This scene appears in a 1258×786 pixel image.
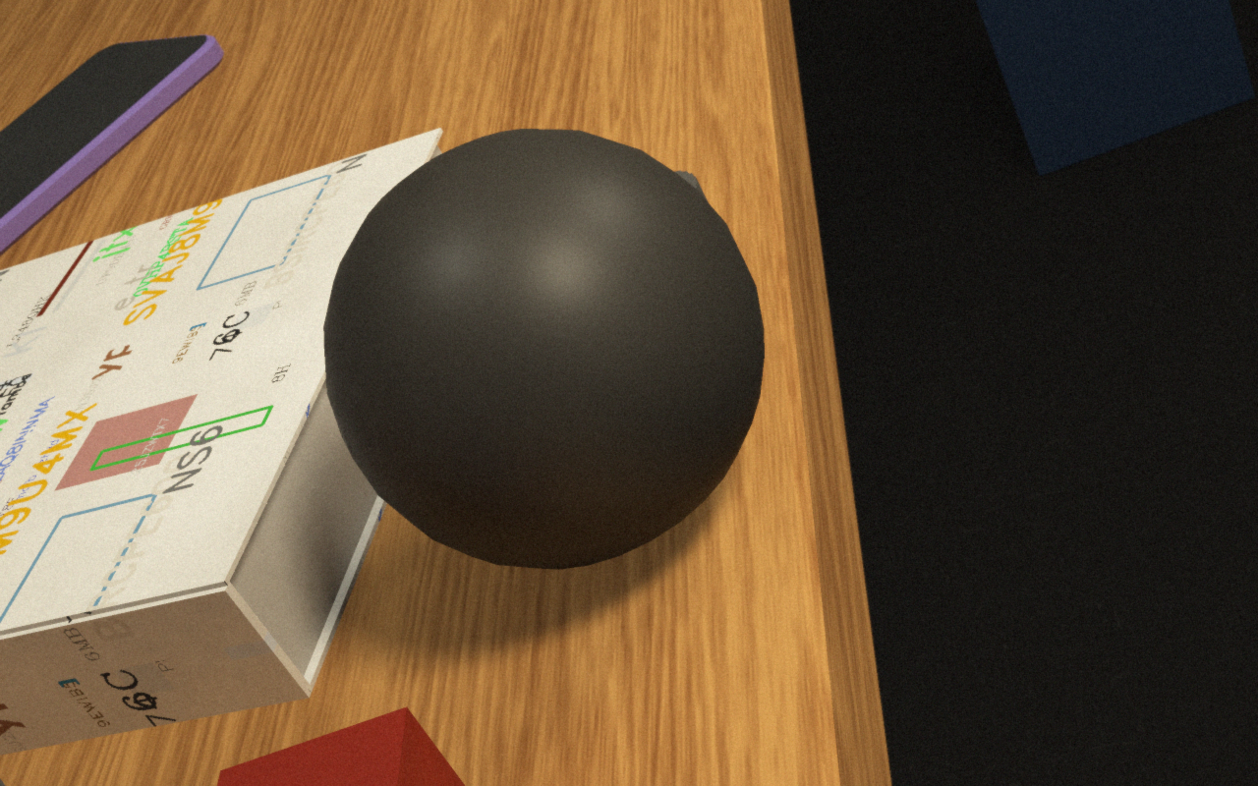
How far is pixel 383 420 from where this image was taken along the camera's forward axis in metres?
0.25

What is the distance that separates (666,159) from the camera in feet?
1.24

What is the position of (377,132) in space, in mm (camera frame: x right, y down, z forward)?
(-65, -67, 460)

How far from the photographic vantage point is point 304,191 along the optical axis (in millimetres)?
380

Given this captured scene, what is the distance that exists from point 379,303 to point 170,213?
0.25 metres

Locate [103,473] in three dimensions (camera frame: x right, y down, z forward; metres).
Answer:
(-0.094, 0.014, 0.319)

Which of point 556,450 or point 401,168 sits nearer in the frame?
point 556,450

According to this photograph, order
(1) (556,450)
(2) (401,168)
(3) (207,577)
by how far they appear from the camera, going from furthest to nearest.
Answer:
(2) (401,168)
(3) (207,577)
(1) (556,450)

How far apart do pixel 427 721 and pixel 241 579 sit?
38 millimetres

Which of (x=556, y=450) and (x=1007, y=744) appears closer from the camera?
(x=556, y=450)

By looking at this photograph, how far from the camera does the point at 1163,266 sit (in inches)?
69.19

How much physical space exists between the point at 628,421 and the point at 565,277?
0.02m

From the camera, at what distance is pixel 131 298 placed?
0.38m

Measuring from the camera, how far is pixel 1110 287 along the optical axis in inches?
69.62

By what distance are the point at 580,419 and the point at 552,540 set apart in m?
0.02

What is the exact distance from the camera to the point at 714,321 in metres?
0.25

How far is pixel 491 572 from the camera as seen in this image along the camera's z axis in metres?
0.29
